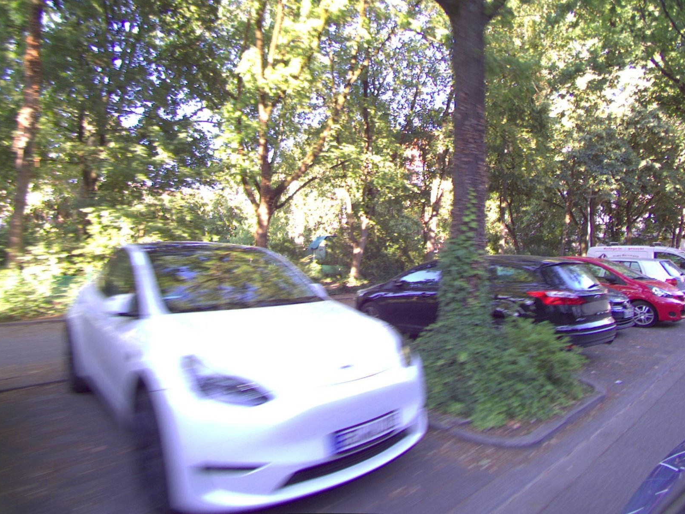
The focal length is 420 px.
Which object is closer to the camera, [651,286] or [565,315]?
[565,315]

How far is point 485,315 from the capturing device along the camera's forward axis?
6139mm

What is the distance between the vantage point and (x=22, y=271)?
1035cm

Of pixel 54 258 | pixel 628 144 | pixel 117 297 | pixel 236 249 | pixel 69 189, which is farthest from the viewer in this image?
pixel 628 144

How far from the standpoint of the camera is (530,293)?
5696 mm

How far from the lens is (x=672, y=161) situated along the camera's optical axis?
80.7ft

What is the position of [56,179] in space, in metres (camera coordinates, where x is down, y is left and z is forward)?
(-3.65, 14.08, 20.52)

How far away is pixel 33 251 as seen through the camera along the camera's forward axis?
34.5 feet

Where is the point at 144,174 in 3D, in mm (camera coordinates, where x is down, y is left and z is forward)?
(-2236, 5619, 11879)

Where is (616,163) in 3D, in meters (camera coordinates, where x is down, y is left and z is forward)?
(-4.65, -14.22, 22.38)

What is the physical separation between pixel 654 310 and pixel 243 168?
426 inches

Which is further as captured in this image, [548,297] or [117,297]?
[548,297]

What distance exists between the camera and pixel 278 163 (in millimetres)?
28127

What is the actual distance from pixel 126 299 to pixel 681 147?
30.9m

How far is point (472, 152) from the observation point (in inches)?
185

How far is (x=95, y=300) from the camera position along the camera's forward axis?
4109mm

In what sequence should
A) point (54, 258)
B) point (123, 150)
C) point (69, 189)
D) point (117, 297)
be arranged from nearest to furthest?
point (117, 297), point (54, 258), point (123, 150), point (69, 189)

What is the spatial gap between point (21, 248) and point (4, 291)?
81.9 inches

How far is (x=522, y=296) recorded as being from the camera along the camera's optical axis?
5.69 m

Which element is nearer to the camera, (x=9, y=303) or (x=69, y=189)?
(x=9, y=303)

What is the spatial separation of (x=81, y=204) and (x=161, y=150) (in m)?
2.87

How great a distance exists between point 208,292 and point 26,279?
835 centimetres

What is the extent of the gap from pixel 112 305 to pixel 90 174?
40.6 feet
